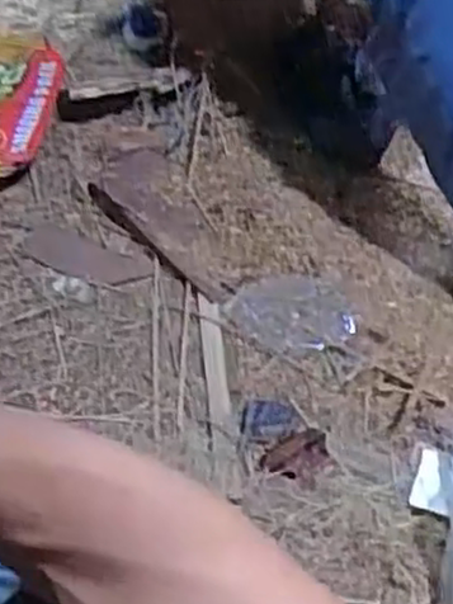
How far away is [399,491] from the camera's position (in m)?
0.972

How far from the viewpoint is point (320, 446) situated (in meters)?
0.969

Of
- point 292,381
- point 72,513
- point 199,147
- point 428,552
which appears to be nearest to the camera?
point 72,513

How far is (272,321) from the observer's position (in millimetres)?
1071

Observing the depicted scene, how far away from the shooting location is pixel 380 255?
114.9 centimetres

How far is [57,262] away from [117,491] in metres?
0.750

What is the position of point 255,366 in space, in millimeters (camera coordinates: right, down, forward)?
(33, 73, 1056)

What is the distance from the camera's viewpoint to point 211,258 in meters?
1.107

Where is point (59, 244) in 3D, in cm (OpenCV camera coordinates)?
(-20.0, -6.9, 109.9)

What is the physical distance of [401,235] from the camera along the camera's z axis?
1202 mm

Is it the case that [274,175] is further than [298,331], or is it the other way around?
[274,175]

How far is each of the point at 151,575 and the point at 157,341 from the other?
698mm

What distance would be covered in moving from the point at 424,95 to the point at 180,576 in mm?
776

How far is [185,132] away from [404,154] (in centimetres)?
30.0

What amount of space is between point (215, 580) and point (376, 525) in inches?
24.72

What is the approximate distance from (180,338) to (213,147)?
27.0cm

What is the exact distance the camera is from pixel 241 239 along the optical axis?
1128 mm

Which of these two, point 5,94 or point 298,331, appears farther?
point 5,94

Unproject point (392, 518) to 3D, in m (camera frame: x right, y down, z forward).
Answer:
(0.171, 0.224, 0.956)

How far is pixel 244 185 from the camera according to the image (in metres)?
1.166

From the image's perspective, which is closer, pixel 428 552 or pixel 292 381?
pixel 428 552

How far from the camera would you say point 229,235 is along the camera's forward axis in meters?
1.127

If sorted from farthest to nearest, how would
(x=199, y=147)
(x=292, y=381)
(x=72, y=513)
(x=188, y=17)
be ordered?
(x=188, y=17)
(x=199, y=147)
(x=292, y=381)
(x=72, y=513)
